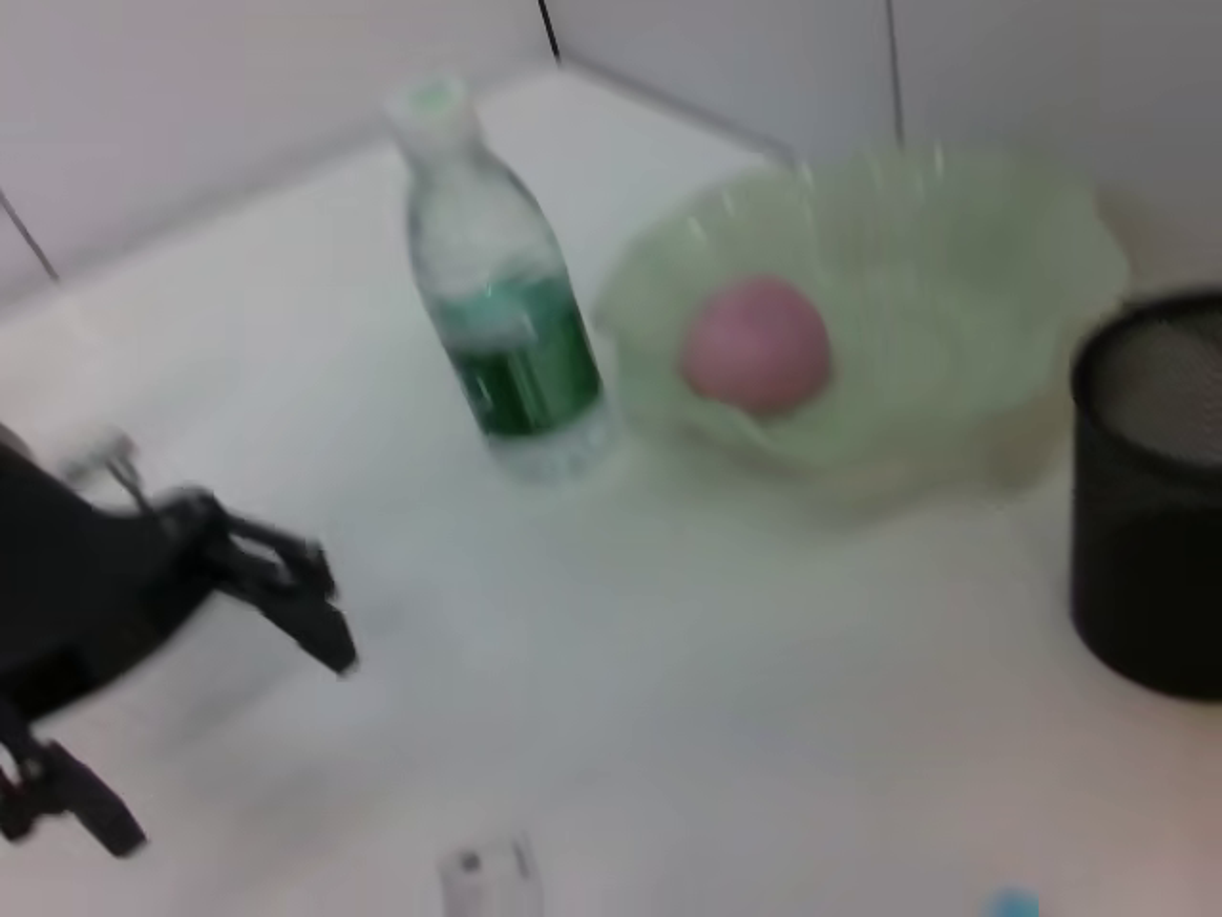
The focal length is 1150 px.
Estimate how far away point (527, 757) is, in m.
0.406
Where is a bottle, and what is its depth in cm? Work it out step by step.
Position in the image: (489, 268)
Opposite edges: (413, 91), (576, 472)
Apparent size = √((576 - 413)² + (472 - 91)²) = 414 px
True size ≈ 17.1 cm
Distance = focal length · true size / apparent size = 1150 · 17.1 / 414 = 47.5 cm
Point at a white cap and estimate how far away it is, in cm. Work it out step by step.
Position in the image: (434, 119)
Opposite edges: (394, 131), (471, 103)
Apparent size = √((471 - 394)² + (131 - 103)²) = 82 px
True size ≈ 2.9 cm
Distance = focal length · true size / apparent size = 1150 · 2.9 / 82 = 40.7 cm
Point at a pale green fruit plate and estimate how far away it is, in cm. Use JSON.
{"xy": [951, 268], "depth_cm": 54.3}
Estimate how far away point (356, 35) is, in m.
0.827
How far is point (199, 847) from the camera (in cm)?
41.3
